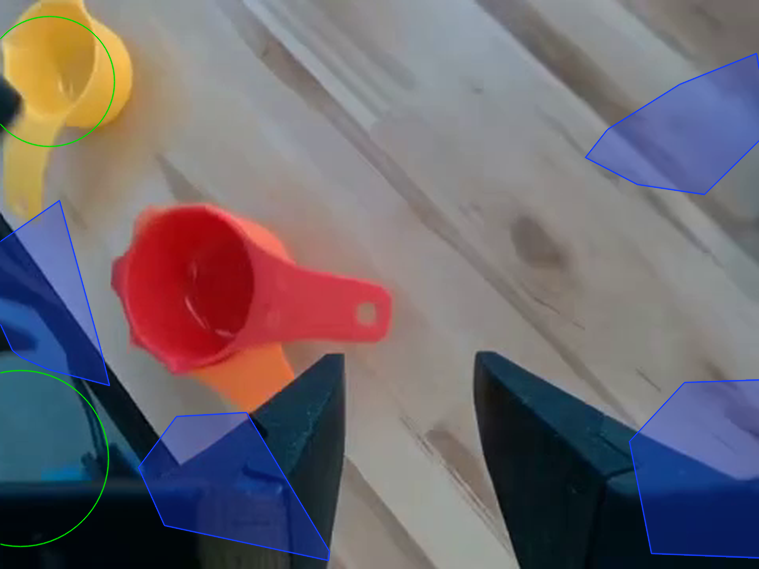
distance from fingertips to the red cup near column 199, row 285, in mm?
212 mm

